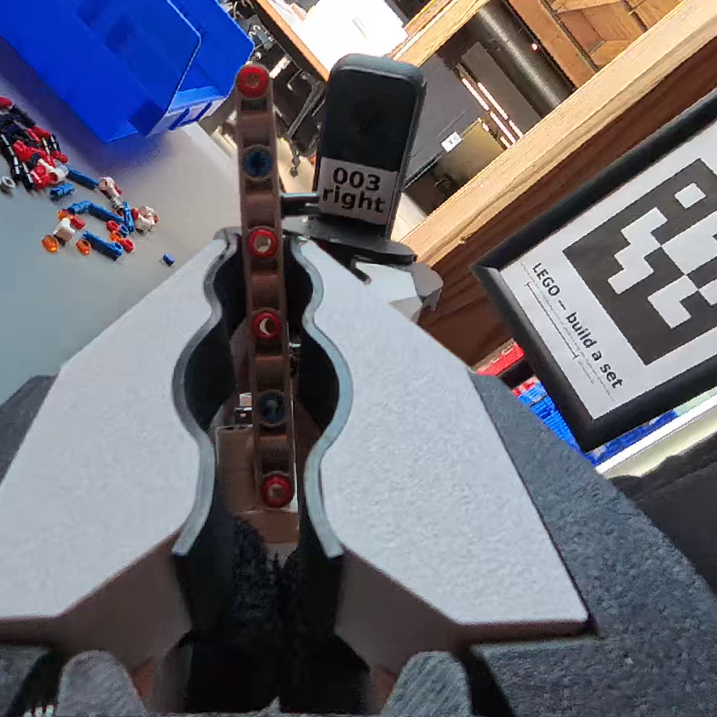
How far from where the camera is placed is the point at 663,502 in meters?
0.364

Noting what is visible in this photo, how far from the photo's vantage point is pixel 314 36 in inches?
140.52

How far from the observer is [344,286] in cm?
11.7

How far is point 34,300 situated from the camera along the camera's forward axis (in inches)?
10.60

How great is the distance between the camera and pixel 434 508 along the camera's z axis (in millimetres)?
79

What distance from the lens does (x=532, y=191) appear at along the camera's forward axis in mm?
832

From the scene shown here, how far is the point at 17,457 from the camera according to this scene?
0.255ft
